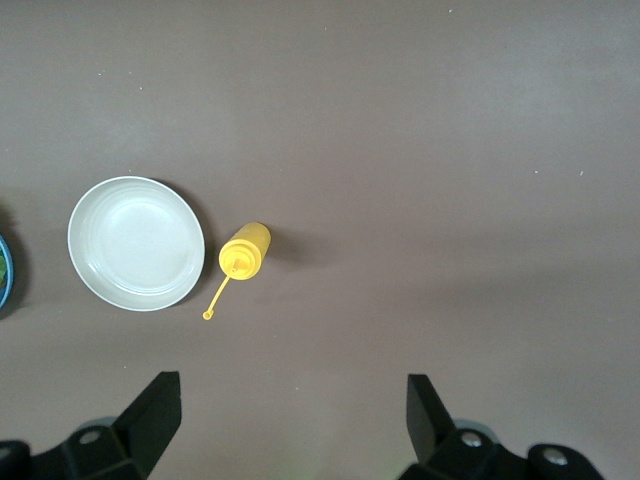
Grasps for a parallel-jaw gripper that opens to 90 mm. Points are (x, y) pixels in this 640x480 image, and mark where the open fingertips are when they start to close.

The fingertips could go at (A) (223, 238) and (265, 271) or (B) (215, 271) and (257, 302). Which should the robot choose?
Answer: A

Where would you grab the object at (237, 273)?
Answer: [[221, 235], [266, 274]]

